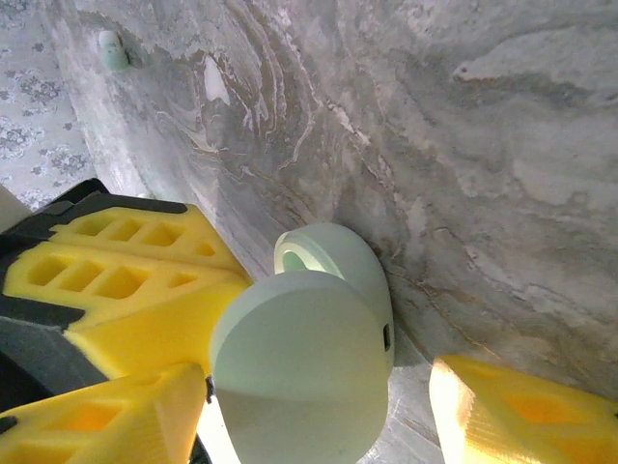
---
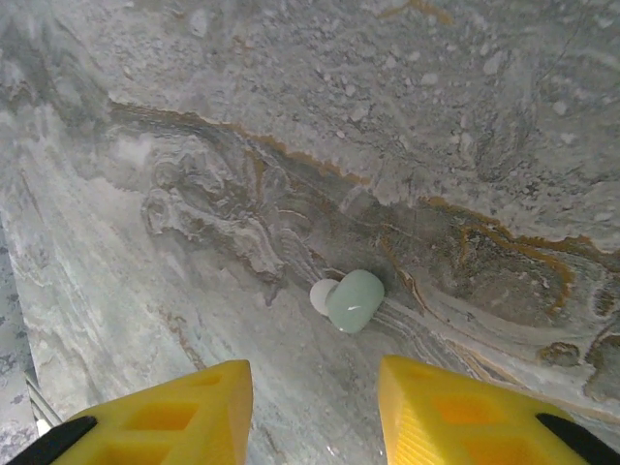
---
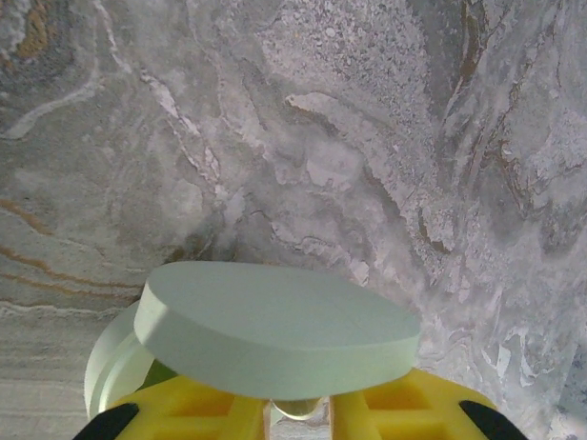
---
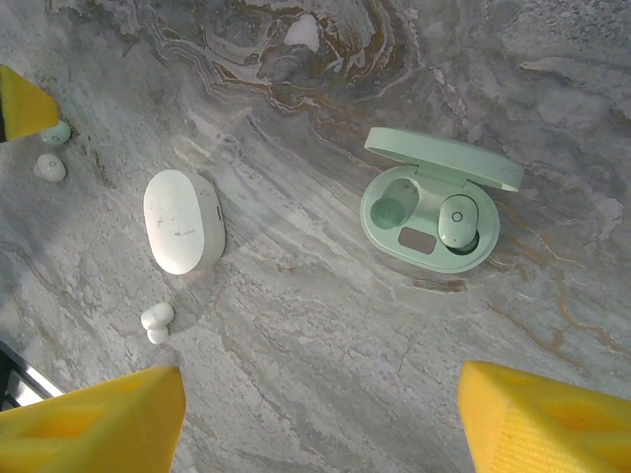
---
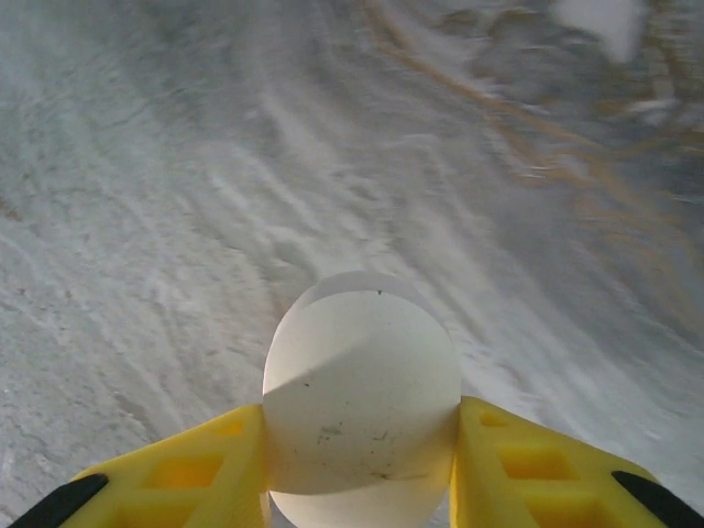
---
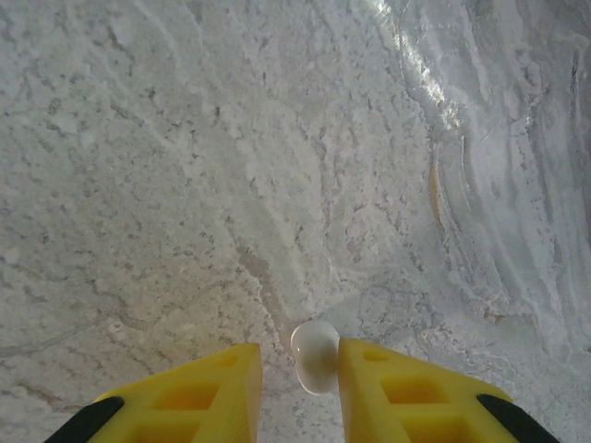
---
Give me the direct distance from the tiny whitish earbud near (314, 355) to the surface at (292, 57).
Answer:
About 3.1 inches, straight-line.
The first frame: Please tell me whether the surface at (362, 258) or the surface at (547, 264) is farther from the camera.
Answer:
The surface at (362, 258) is the farther one.
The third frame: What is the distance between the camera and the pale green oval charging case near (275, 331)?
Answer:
Estimated at 2.4 inches.
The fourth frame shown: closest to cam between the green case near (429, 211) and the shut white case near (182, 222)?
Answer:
Looks like the green case.
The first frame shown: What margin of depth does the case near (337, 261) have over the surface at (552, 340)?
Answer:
Estimated 1.0 inches.
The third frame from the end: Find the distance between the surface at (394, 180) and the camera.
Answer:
About 6.7 inches from the camera.
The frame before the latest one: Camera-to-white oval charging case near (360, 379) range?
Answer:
It's roughly 3.2 inches from the lens.
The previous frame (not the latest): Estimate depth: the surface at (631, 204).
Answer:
Maybe 4.4 inches.
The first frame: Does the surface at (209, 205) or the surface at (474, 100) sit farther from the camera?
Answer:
The surface at (209, 205) is further away.
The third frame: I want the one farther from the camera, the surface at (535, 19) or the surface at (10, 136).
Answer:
The surface at (535, 19) is further.
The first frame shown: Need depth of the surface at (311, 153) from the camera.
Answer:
Looks like 4.5 inches.
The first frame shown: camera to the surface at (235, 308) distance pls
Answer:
Approximately 3.1 inches.
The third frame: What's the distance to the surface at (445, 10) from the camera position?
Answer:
The surface at (445, 10) sits about 5.4 inches away.
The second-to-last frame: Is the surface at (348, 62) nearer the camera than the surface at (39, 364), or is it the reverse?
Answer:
The surface at (348, 62) is in front.
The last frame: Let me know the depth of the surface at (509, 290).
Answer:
That's 5.2 inches.
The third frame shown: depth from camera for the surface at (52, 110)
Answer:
2.8 inches or so.
